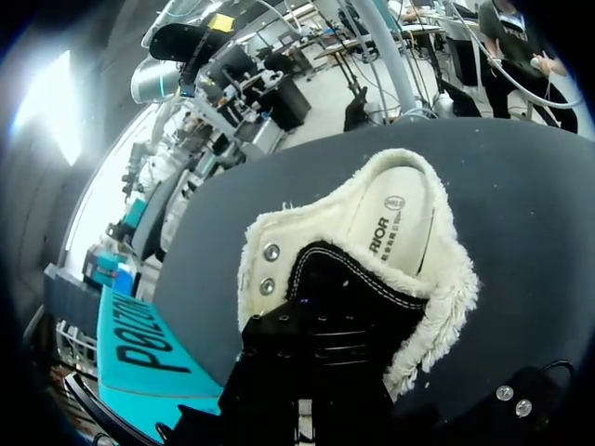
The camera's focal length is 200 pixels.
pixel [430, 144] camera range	17.5 centimeters
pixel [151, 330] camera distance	23.2 centimeters
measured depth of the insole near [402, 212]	12.0 centimeters
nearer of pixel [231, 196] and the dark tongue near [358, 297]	the dark tongue near [358, 297]
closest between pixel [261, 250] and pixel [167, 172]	pixel [261, 250]
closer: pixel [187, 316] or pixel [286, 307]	pixel [286, 307]
